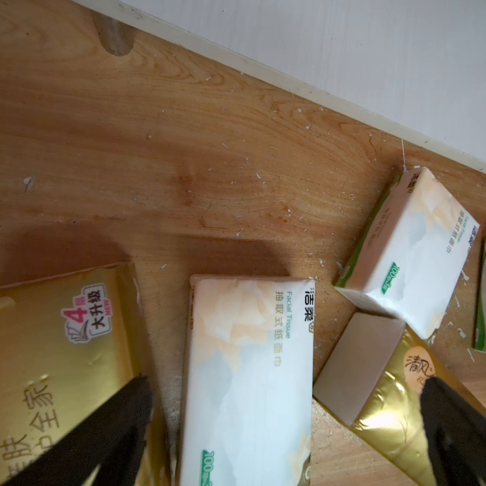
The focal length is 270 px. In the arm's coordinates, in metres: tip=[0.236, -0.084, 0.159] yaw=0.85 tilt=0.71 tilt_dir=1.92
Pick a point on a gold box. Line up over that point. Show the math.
Gold box: pixel (15, 357)
Where the gripper would land: (230, 337)
Error right in the picture ≈ -0.101 m
Error up in the picture ≈ 0.003 m
Picture right, in the arm's axes = (cos(yaw), sin(yaw)) = (cos(0.85), sin(0.85)) = (0.660, 0.751)
Picture up, in the arm's axes = (-sin(yaw), cos(yaw)) = (-0.751, 0.660)
Move = error right · picture right + error up · picture up = -0.101 · (0.660, 0.751) + 0.003 · (-0.751, 0.660) = (-0.069, -0.074) m
New position = tip + move = (0.236, -0.084) + (-0.069, -0.074) = (0.167, -0.158) m
Distance to move = √((-0.069)² + (-0.074)²) = 0.101 m
Lined up before moving (within 0.02 m)? 0.101 ≥ 0.02, so no
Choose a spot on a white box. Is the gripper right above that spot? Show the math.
White box: pixel (246, 379)
Where the gripper would land: (230, 337)
Error right in the picture ≈ 0.012 m
Error up in the picture ≈ -0.026 m
Picture right, in the arm's axes = (cos(yaw), sin(yaw)) = (cos(0.85), sin(0.85)) = (0.660, 0.751)
Picture up, in the arm's axes = (-sin(yaw), cos(yaw)) = (-0.751, 0.660)
Move = error right · picture right + error up · picture up = 0.012 · (0.660, 0.751) + (-0.026) · (-0.751, 0.660) = (0.027, -0.008) m
New position = tip + move = (0.236, -0.084) + (0.027, -0.008) = (0.263, -0.092) m
Distance to move = √(0.027² + (-0.008)²) = 0.028 m
Lined up (within 0.02 m)? 0.028 ≥ 0.02, so no
